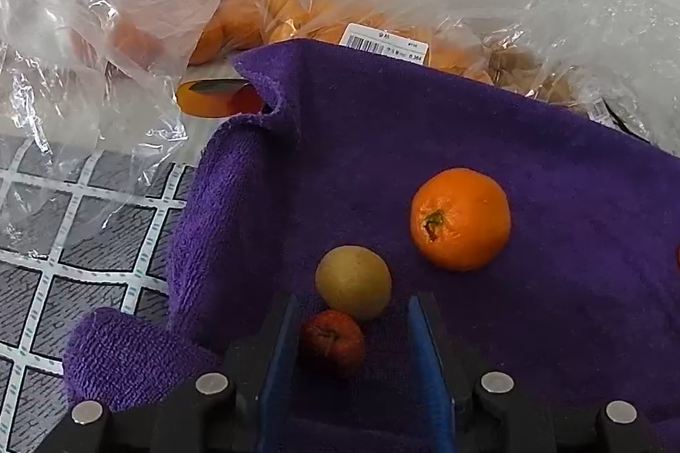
How much is the width of the orange at (460, 217)? Roughly is fine.
Answer:
41 millimetres
For the yellow-green fruit at (350, 278) and the purple towel, whose distance to the camera is larger?
Answer:
the purple towel
